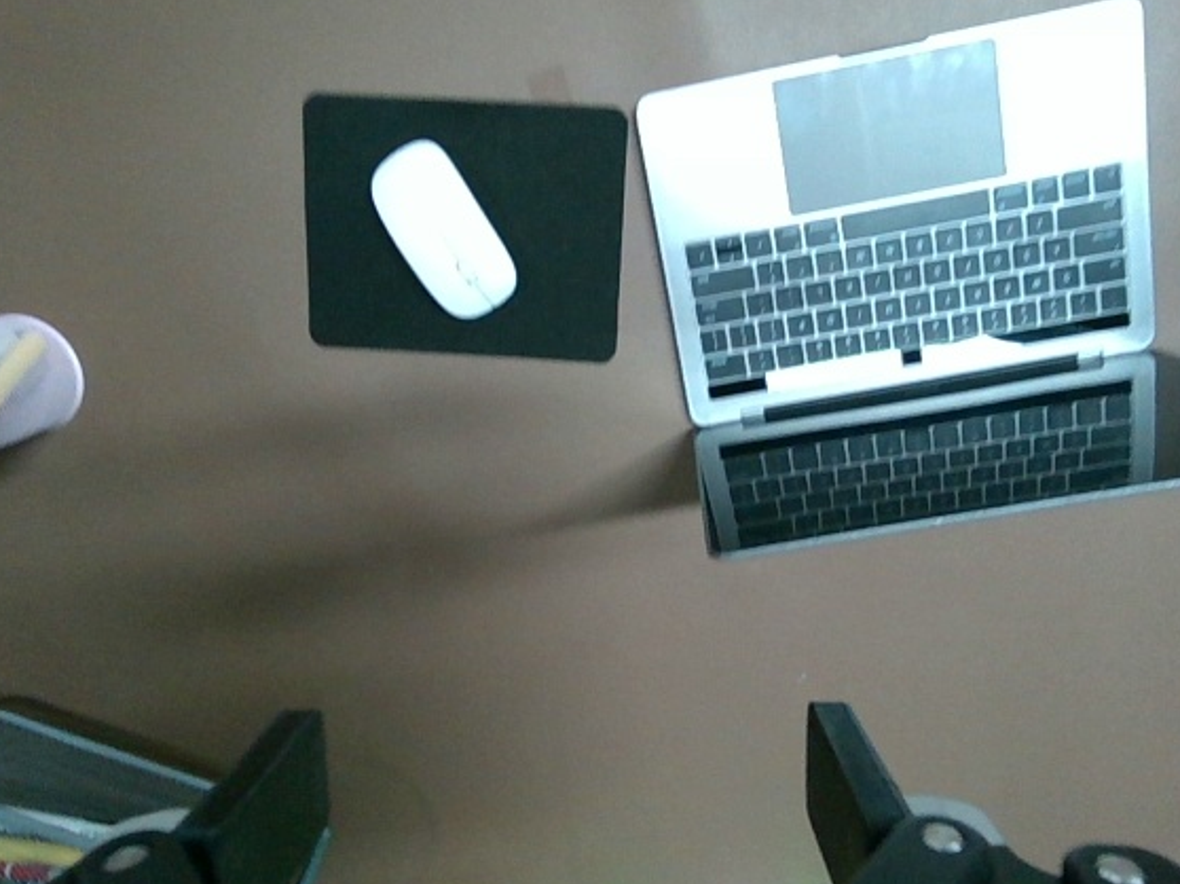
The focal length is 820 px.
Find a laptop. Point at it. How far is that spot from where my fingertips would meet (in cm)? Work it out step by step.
Where the fingertips would meet: at (570, 725), depth: about 16.4 cm
Laptop: at (914, 221), depth: about 50.9 cm
Ahead = object depth - fingertip depth = 50.9 - 16.4 = 34.5 cm
Right of the fingertips: about 19.3 cm
Down from the fingertips: about -18.3 cm
Straight-line distance = sqrt(ahead^2 + right^2 + down^2) = sqrt(34.5^2 + 19.3^2 + (-18.3)^2) = 43.6 cm
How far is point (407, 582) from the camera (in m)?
0.589
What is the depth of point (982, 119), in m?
0.495
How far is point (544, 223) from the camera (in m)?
0.525
